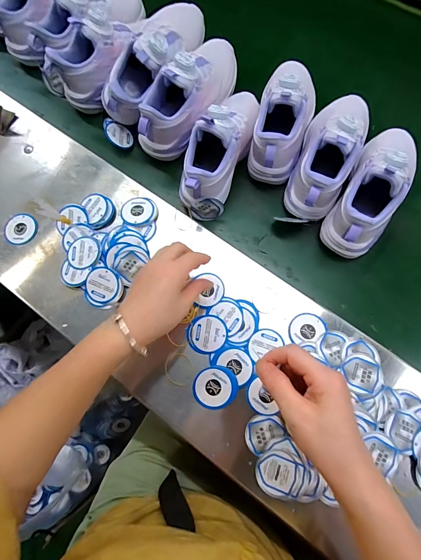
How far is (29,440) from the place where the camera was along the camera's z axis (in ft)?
0.93

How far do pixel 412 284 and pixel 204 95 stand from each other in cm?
40.4

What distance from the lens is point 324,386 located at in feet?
0.83

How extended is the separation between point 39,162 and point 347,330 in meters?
0.52

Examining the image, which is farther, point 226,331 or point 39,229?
point 39,229

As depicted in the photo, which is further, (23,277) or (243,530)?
(23,277)

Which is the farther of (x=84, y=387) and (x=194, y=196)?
(x=194, y=196)

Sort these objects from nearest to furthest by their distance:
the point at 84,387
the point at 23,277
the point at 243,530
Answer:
the point at 84,387, the point at 243,530, the point at 23,277

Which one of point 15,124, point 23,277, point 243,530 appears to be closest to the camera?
point 243,530

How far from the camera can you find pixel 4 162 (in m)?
0.49

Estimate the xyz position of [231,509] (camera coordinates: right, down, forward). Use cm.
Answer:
(2.9, 31.4, 42.3)

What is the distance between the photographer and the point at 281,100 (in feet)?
1.33

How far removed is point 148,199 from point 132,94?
0.18 m

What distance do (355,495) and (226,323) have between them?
22.2 centimetres

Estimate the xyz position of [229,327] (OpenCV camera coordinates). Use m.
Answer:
(0.024, 0.062, 0.404)

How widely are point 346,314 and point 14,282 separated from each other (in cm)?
47.1

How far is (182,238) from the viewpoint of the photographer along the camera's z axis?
44.5cm

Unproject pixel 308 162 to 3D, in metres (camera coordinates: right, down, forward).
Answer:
(0.130, -0.156, 0.409)

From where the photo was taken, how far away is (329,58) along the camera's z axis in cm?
58.5

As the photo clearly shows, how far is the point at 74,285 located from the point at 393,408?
43.5 centimetres

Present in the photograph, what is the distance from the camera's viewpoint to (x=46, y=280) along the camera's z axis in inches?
17.23

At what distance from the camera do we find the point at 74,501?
0.67m

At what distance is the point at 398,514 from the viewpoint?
0.23 meters
